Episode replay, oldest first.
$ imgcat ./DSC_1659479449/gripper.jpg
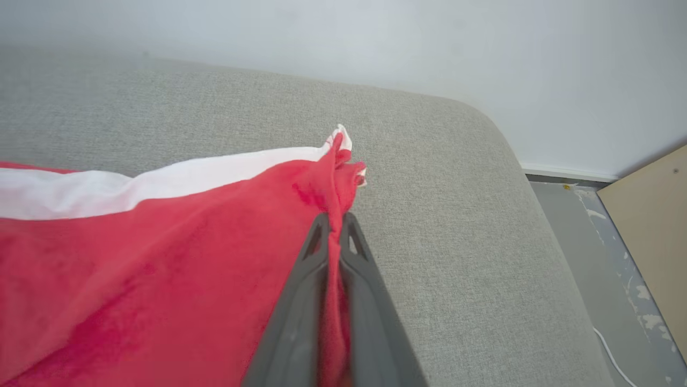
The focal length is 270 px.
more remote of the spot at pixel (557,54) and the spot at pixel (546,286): the spot at pixel (557,54)
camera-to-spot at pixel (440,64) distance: 16.9in
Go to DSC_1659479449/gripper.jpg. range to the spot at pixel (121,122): 8.3in
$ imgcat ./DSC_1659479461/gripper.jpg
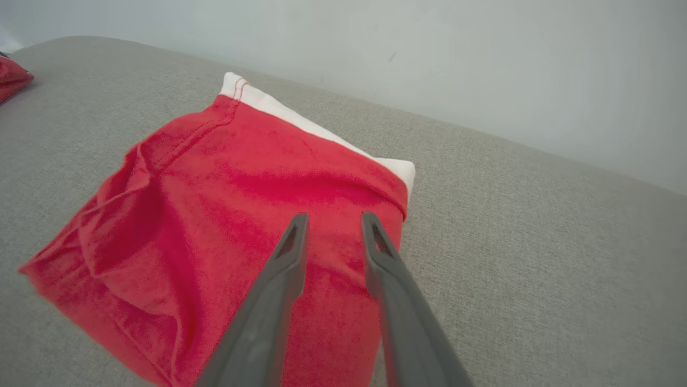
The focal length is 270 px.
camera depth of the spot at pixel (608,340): 6.3in
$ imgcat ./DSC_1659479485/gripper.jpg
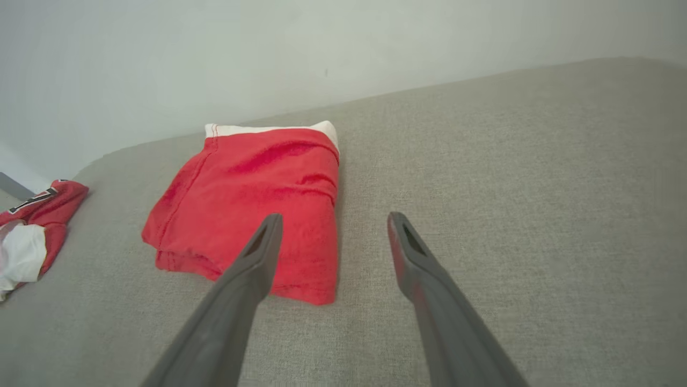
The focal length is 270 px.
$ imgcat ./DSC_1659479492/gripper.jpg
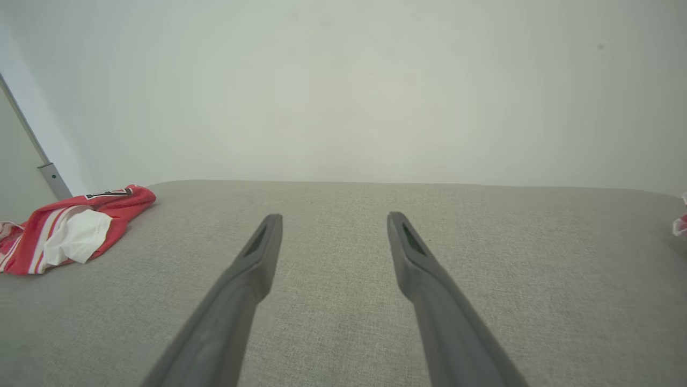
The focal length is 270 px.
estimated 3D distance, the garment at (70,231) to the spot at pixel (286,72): 19.1in
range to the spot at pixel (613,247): 10.1in
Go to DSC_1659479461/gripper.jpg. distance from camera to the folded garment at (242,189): 6.1in
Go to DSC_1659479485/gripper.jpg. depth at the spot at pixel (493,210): 8.3in
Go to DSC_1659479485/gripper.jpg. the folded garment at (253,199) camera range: 8.6in
